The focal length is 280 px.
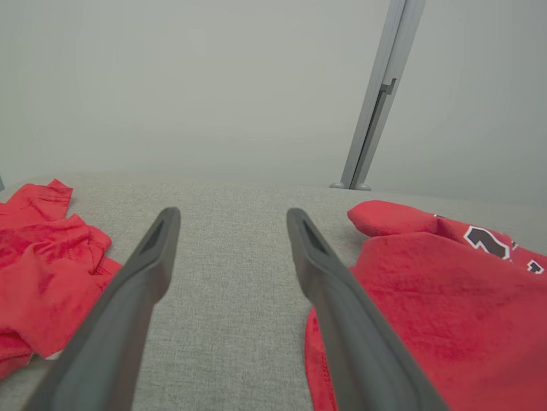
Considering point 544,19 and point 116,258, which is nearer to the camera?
point 116,258

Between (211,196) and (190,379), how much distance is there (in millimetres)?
235

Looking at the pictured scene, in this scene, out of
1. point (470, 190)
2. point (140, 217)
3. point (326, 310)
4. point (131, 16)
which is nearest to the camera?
point (326, 310)

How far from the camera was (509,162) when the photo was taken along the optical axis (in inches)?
29.65

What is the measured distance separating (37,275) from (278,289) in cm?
18.6

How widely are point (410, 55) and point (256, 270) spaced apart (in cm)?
60.4

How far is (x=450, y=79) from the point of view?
2.121 feet

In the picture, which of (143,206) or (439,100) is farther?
(439,100)

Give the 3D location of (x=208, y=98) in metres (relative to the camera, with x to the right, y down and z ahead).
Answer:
(-0.150, -0.246, 0.630)

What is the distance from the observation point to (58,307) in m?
0.169

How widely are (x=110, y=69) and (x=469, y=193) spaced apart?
948 millimetres

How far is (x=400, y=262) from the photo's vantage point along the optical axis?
0.214 meters

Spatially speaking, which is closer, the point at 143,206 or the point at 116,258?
the point at 116,258

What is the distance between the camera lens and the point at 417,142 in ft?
2.357

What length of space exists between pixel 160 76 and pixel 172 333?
580 millimetres

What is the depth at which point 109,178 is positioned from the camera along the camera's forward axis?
394mm

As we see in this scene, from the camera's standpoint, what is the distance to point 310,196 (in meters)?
0.410

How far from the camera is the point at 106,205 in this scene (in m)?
0.322

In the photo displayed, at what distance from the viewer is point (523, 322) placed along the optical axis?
0.203 meters

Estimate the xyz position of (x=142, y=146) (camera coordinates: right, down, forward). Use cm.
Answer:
(-33.2, -14.9, 67.7)

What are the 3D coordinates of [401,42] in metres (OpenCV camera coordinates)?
(0.268, -0.341, 0.604)

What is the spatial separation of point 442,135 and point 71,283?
791 mm

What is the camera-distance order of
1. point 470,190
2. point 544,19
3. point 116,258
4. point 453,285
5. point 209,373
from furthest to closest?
point 470,190 → point 544,19 → point 116,258 → point 453,285 → point 209,373
